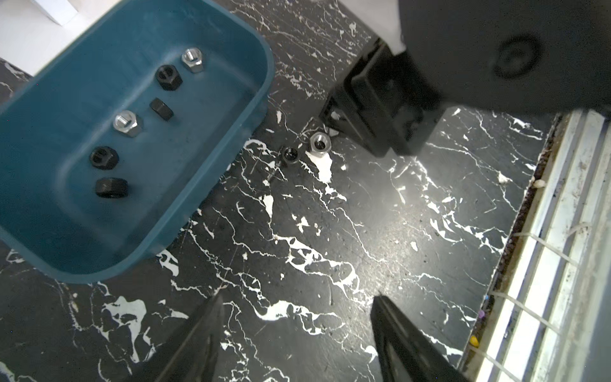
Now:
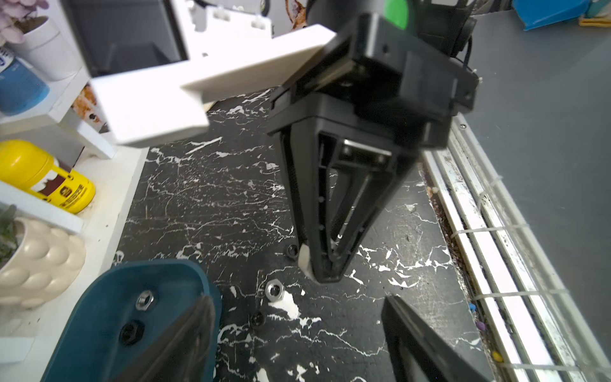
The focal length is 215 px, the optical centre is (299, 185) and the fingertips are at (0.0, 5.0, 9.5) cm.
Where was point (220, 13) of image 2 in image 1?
out of view
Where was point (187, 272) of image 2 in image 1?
[249, 62]
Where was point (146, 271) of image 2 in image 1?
[211, 24]
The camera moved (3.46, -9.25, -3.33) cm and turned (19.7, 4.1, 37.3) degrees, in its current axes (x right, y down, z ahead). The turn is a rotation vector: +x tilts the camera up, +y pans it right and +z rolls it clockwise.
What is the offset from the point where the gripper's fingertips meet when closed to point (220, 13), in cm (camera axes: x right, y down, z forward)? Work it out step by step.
Match in image 1: out of view, so can't triangulate
Estimated depth ≈ 8.7 cm
Right of the camera ≈ -3.2 cm
Down from the camera ≈ -6.5 cm
Offset = (right, down, depth) - fingertips = (-3.2, -6.5, 8.7) - (0.0, 5.0, 9.5) = (-3.2, -11.5, -0.8) cm
Is that point where the fingertips would close? no
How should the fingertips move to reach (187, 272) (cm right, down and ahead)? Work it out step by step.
Match in image 1: (249, 62)
Lens distortion: small, but non-square pixels can throw off triangulation
Estimated depth ≈ 27.7 cm
Right of the camera ≈ -14.4 cm
Down from the camera ≈ 10.6 cm
Offset = (right, down, depth) - fingertips = (-14.4, 10.6, 27.7) - (0.0, 5.0, 9.5) = (-14.4, 5.6, 18.2) cm
Is that point where the fingertips would close? no
